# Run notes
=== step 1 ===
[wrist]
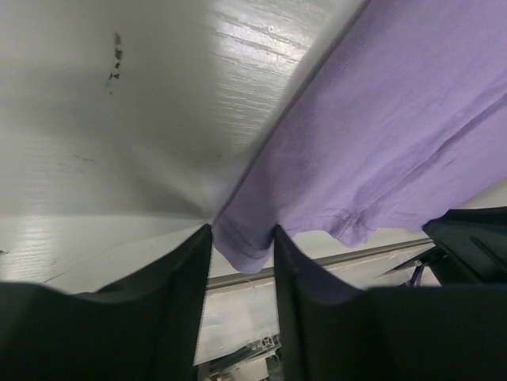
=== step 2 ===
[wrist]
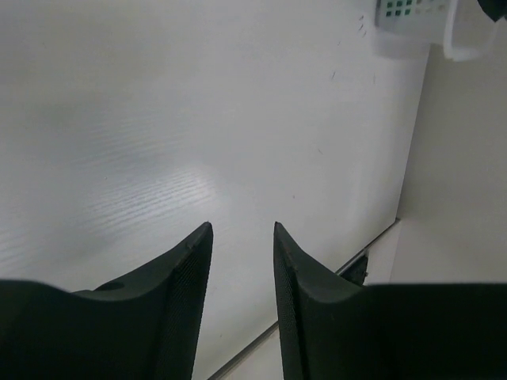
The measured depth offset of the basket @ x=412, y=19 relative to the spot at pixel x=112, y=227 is 155mm.
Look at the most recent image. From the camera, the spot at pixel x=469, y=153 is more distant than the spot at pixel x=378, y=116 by 109mm.
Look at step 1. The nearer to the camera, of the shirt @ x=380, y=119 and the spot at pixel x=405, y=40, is the spot at pixel x=405, y=40.
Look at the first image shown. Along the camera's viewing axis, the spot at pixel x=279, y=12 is 78mm out.
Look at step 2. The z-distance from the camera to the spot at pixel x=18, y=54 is 164mm.
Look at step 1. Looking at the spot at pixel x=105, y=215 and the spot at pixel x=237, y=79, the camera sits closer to the spot at pixel x=237, y=79.
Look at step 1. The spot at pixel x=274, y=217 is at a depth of 152mm.
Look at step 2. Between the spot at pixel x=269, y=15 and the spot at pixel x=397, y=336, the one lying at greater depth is the spot at pixel x=269, y=15.
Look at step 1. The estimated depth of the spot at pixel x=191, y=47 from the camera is 78mm.
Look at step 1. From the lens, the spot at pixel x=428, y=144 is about 161mm away.
